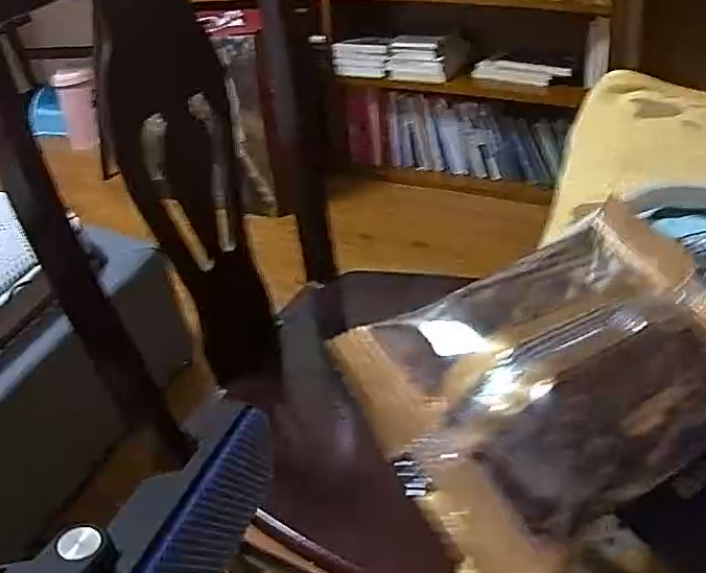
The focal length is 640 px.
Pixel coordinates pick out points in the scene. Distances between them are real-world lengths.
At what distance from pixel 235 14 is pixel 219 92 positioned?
1.276 metres

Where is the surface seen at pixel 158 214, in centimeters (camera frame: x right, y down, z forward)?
(-18.6, -6.4, 58.8)

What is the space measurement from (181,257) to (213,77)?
7.01 inches

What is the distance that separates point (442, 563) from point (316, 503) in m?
0.126

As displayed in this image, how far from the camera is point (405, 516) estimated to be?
52.8 centimetres

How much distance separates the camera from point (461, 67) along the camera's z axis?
5.638 feet

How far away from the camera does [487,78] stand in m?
1.656

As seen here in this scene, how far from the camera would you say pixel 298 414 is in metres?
0.645

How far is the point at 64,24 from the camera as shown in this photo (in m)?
2.471

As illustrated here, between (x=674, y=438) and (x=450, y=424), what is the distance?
45 mm

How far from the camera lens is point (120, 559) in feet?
0.256

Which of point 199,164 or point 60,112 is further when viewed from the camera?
point 60,112

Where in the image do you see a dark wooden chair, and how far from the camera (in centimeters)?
(143, 96), 54.4 centimeters

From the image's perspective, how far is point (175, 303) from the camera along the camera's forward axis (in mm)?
1278

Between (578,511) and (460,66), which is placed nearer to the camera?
(578,511)

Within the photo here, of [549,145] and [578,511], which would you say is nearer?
[578,511]

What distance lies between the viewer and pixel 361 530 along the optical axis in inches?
20.53

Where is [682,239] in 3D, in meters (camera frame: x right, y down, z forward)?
(0.095, -0.013, 0.169)

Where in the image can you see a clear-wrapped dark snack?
(561, 388)
